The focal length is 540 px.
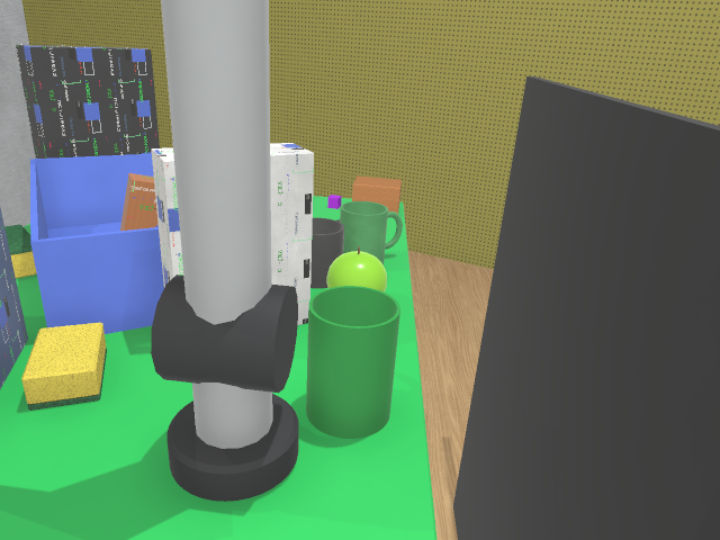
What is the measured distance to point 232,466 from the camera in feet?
1.320

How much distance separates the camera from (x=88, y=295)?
1.966 ft

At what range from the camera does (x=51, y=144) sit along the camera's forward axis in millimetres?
882

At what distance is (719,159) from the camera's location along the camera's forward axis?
0.460m

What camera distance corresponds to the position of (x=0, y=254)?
1.766ft

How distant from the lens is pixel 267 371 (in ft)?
1.231

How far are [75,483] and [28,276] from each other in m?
0.435

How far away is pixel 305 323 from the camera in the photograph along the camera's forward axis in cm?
67.4

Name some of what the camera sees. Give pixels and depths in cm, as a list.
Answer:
- sponge (65, 366): 50.2 cm
- box (378, 191): 108.3 cm
- mug (368, 227): 80.8 cm

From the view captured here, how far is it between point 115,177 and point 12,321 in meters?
0.433

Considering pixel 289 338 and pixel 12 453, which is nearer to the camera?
pixel 289 338

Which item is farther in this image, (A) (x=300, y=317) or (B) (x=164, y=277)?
(A) (x=300, y=317)

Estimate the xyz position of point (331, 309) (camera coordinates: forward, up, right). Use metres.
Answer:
(0.516, -0.038, -0.027)

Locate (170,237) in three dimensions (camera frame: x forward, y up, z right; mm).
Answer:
(548, 32, -192)

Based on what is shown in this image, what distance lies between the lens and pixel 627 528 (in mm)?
569

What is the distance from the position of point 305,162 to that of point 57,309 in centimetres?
31.3

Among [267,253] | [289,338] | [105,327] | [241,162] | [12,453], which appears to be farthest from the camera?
[105,327]

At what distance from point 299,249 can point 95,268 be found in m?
0.223
